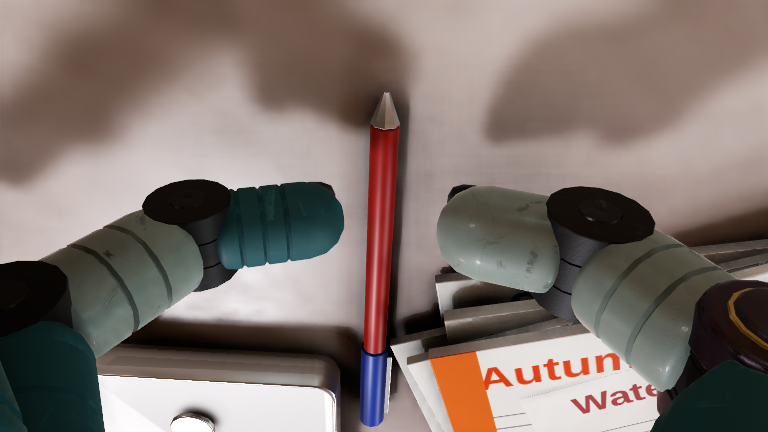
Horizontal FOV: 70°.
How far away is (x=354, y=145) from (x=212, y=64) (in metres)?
0.057

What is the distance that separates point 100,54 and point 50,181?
6.2 centimetres

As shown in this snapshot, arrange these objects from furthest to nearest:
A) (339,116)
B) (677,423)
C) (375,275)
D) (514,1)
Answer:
(375,275) → (339,116) → (514,1) → (677,423)

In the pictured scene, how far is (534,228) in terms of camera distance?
16.0 centimetres

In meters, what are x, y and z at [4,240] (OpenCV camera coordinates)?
(-0.164, 0.011, 0.237)

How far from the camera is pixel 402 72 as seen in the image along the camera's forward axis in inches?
7.48

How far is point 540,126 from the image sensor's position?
0.199 meters

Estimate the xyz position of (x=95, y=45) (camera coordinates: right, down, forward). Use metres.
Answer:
(-0.099, -0.059, 0.189)

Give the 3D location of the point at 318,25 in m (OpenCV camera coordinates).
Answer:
(-0.022, -0.063, 0.182)

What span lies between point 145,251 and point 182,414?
17.8 cm

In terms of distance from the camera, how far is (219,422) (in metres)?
0.298

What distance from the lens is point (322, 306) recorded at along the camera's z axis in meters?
0.252

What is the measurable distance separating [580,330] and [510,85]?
3.96 inches

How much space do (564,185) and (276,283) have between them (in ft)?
0.425

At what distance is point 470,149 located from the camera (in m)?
0.205

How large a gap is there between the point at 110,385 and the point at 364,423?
0.134 meters

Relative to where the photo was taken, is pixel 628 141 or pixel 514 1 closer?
pixel 514 1

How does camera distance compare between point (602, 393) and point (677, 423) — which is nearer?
point (677, 423)

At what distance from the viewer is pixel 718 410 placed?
0.339 feet

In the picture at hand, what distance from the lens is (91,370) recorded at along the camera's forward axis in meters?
0.121

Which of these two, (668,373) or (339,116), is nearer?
(668,373)

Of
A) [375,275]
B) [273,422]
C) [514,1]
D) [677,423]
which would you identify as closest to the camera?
[677,423]

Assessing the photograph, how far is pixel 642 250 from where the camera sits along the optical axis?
14.6 cm
